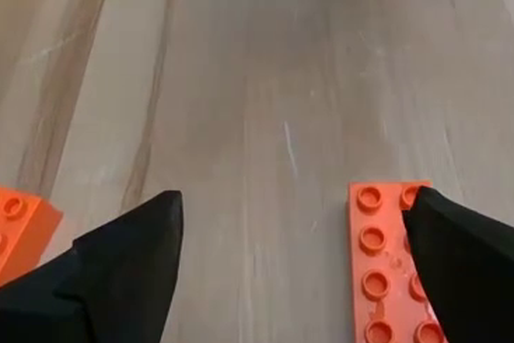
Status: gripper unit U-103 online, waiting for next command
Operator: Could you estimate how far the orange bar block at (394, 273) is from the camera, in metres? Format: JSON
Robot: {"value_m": 0.156}
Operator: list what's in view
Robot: two orange studded bricks, wooden surface, black gripper fingers
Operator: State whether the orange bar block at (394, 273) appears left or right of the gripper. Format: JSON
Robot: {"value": "right"}
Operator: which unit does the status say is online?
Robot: U-103
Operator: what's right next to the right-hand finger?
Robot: An orange studded brick is next to the right-hand finger.
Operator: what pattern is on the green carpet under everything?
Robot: not green carpet, it's a wood-grain surface
